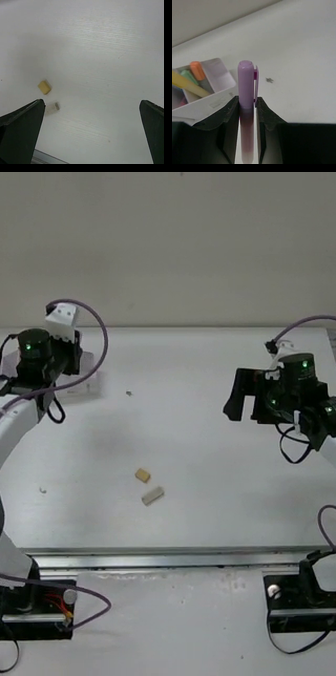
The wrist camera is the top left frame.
[INFO] the pale block located at x=52, y=108 depth value: 16.7 in
[INFO] the spot at pixel x=92, y=4 depth: 15.2 in
[INFO] viewer distance to the tan eraser located at x=44, y=86: 17.0 in
[INFO] camera range to the spot at pixel x=147, y=126: 5.0 in
[INFO] d(the tan eraser located at x=44, y=86, the spot at pixel x=11, y=148): 13.5 in
